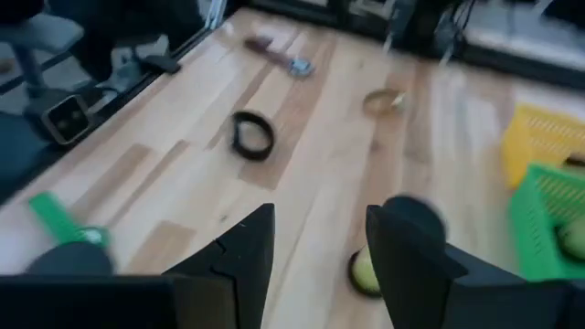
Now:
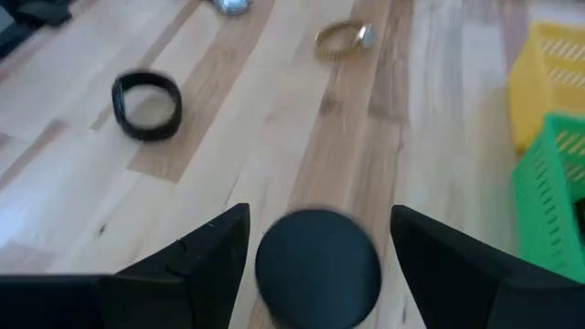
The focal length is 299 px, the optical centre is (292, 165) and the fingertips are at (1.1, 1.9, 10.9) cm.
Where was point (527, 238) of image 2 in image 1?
[520, 251]
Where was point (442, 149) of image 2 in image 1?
[458, 184]
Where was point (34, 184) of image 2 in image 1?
[172, 182]
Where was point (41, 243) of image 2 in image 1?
[183, 222]
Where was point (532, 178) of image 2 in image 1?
[523, 208]
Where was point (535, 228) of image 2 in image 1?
[525, 244]
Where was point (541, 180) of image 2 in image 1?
[529, 210]
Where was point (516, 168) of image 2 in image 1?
[511, 200]
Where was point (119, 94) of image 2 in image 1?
[236, 126]
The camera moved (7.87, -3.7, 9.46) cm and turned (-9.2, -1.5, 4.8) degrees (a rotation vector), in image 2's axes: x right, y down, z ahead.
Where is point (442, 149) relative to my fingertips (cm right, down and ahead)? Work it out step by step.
In image 1: (458, 184)
Lens distortion: small
Without the rotation = (458, 184) rotated by (9.2, 1.5, -4.8) degrees = (469, 121)
Shift in y = 121 - 149 = -28 px
Pixels from centre = 121 - 165 = -44 px
Depth = (focal length · move down - pixels from centre · move ahead) / shift = (299 · (-3.7) - (-44) · 9.46) / (-28) = (-1106.3 - (-416.24)) / (-28) = -690.06 / (-28) = 24.6 cm
Right of the camera ≈ 12.5 cm
Down from the camera ≈ -1.4 cm
Offset = (right, down, depth) - fingertips = (12.5, -1.4, 24.6) - (1.1, 1.9, 10.9) = (11.4, -3.3, 13.7) cm
Between the fingers? no
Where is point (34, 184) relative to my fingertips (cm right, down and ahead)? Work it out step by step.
In image 1: (172, 182)
Lens distortion: small
Without the rotation = (172, 182) rotated by (9.2, 1.5, -4.8) degrees = (181, 144)
Shift in x = 181 - 34 = 147 px
Pixels from centre = 181 - 292 = -111 px
Depth = (focal length · move right - pixels from centre · move ahead) / shift = (299 · 7.87 - (-111) · 9.46) / 147 = (2353.13 - (-1050.06)) / 147 = 3403.19 / 147 = 23.2 cm
Right of the camera ≈ -20.3 cm
Down from the camera ≈ 1.4 cm
Offset = (right, down, depth) - fingertips = (-20.3, 1.4, 23.2) - (1.1, 1.9, 10.9) = (-21.4, -0.5, 12.3) cm
Between the fingers? no
